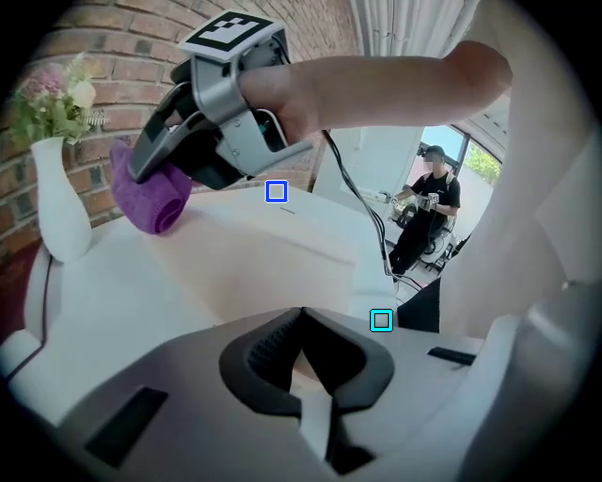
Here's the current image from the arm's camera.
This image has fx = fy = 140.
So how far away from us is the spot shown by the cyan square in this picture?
Somewhere near 20.2 cm.

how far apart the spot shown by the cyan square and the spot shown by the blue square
66.2 cm

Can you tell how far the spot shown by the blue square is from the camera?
It's 67.8 cm away.

